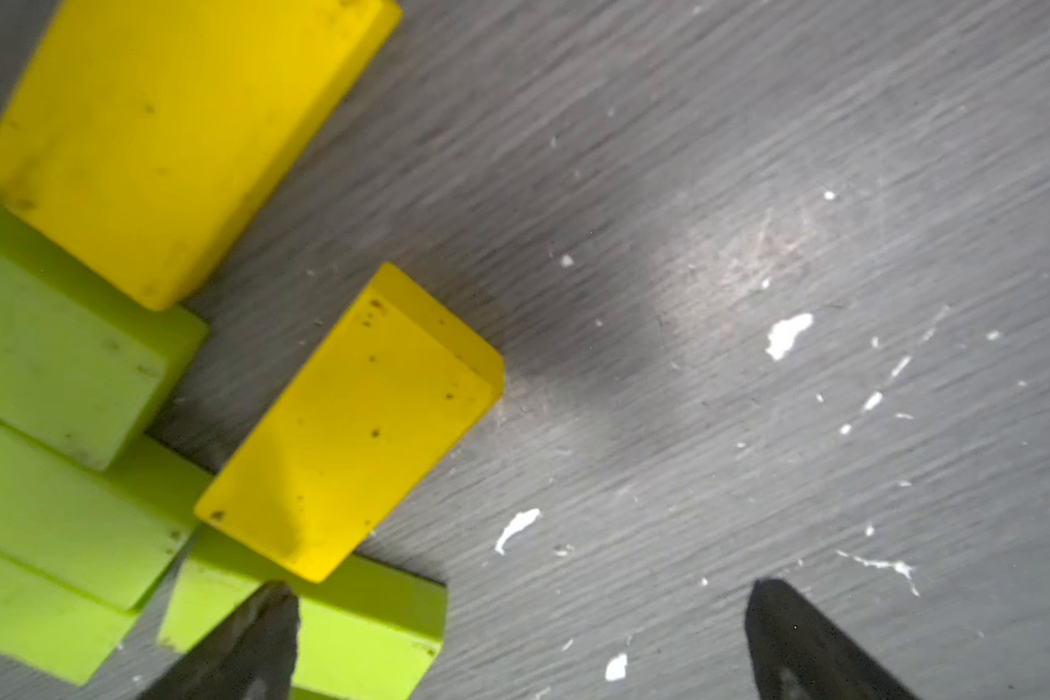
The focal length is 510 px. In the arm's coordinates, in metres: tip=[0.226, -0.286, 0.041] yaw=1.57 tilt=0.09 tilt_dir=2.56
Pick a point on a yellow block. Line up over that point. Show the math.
Yellow block: pixel (402, 379)
Where the gripper would land: (507, 509)
Gap right in the picture ≈ -0.018 m
Gap up in the picture ≈ 0.041 m
Picture right, in the arm's axes = (cos(yaw), sin(yaw)) = (cos(1.57), sin(1.57)) = (0.001, 1.000)
Picture up, in the arm's axes = (-sin(yaw), cos(yaw)) = (-1.000, 0.001)
Move = gap right × picture right + gap up × picture up = -0.018 × (0.001, 1.000) + 0.041 × (-1.000, 0.001) = (-0.041, -0.018) m
New position = tip + move = (0.226, -0.286) + (-0.041, -0.018) = (0.185, -0.304) m
Length of the move = √((-0.041)² + (-0.018)²) = 0.045 m
Lined up before moving (within 0.02 m)? 0.045 ≥ 0.02, so no
